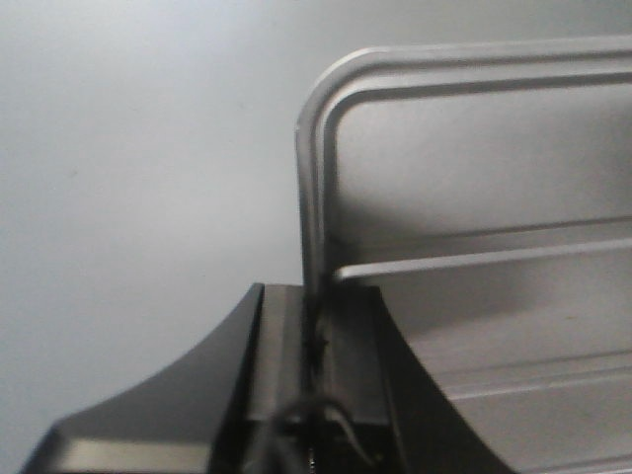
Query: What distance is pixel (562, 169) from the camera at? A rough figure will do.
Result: Its depth is about 5 in.
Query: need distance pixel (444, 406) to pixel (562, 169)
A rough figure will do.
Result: They're about 3 in apart.
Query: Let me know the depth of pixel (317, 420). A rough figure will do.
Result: 3 in from the camera.
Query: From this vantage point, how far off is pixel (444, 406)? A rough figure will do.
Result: It's about 3 in away.
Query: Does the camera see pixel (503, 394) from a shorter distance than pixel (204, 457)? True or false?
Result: False.
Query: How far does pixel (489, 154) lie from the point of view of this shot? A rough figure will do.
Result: Roughly 5 in.
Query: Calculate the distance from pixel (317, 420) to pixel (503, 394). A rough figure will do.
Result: approx 4 in
